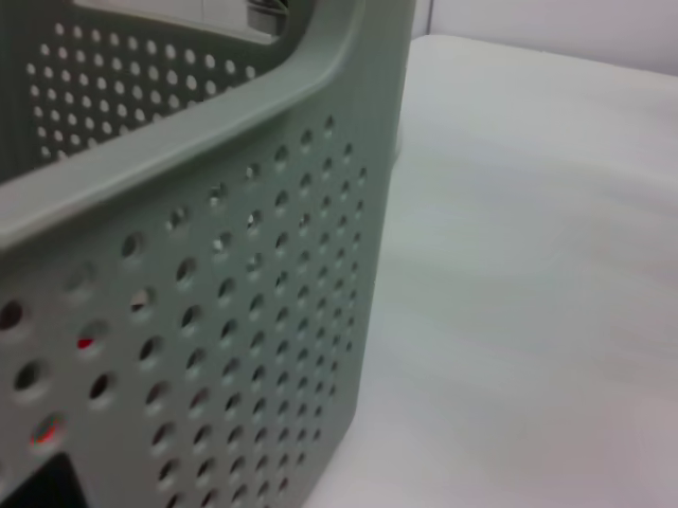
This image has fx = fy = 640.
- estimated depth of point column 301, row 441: 7 inches
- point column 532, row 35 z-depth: 28 inches
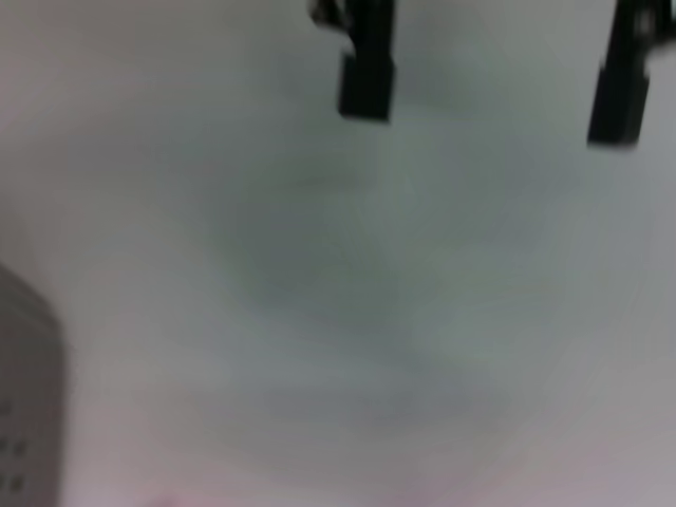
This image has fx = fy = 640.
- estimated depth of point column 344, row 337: 9 inches
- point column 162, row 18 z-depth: 11 inches
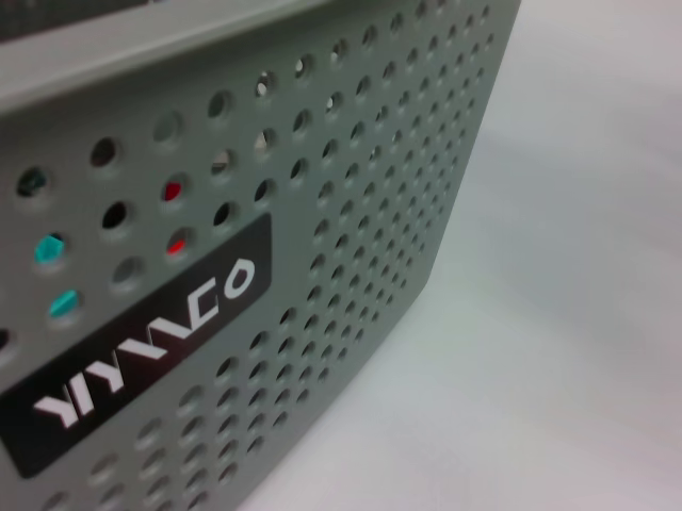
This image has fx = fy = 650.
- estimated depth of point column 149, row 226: 4 inches
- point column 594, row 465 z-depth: 9 inches
